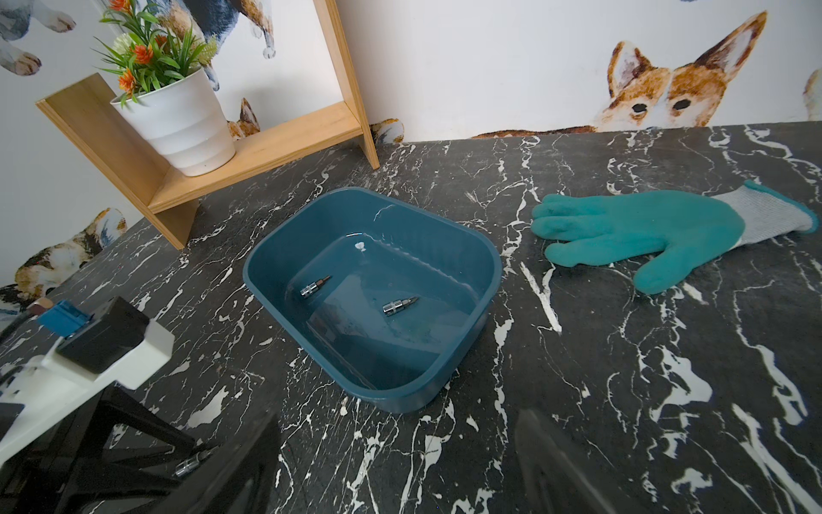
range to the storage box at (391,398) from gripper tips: 9.3 cm
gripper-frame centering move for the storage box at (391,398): 0.6 cm left, then 6.7 cm down
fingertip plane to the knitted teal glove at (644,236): 19.4 cm
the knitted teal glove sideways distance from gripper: 23.3 cm right
